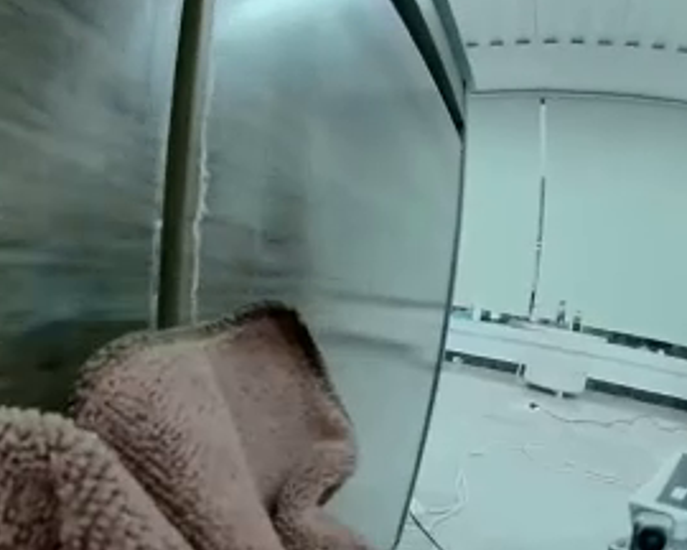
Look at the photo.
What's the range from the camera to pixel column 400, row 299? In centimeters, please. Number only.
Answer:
25.3
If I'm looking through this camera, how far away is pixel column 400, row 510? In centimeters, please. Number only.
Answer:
38.5
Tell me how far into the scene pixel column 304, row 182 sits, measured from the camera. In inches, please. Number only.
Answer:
5.2
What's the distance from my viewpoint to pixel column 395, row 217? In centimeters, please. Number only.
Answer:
22.9
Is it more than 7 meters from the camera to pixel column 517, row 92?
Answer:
no
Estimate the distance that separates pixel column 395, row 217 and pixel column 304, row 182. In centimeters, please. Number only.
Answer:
10.7
